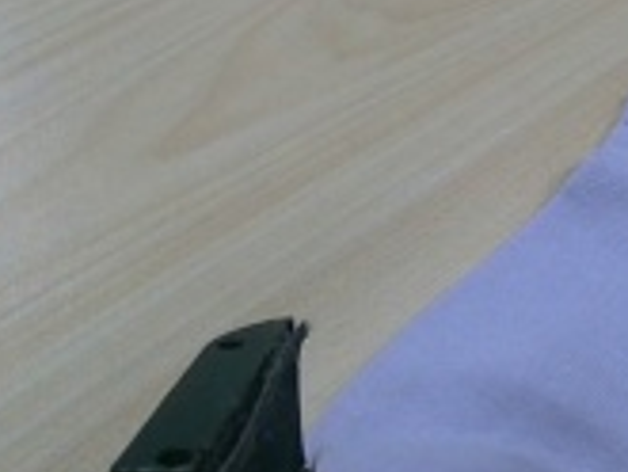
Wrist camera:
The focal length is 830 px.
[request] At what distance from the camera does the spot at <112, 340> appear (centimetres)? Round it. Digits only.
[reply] 18
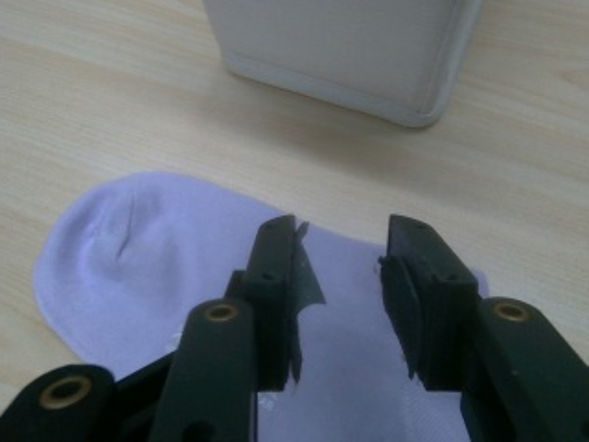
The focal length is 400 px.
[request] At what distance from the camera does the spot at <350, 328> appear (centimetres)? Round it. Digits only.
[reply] 14
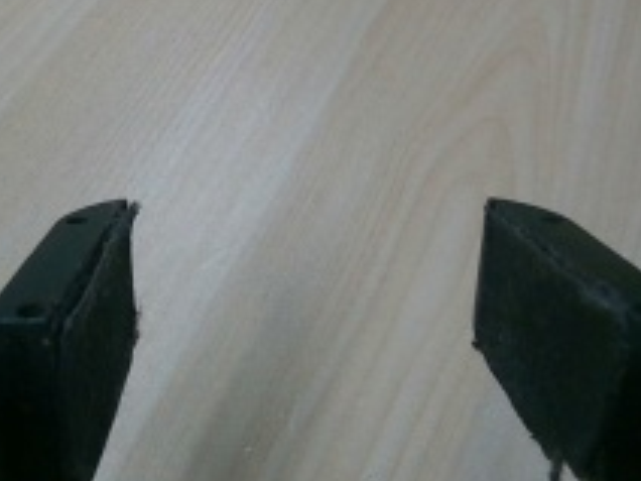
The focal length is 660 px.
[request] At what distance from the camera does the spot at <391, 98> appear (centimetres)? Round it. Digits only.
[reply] 20
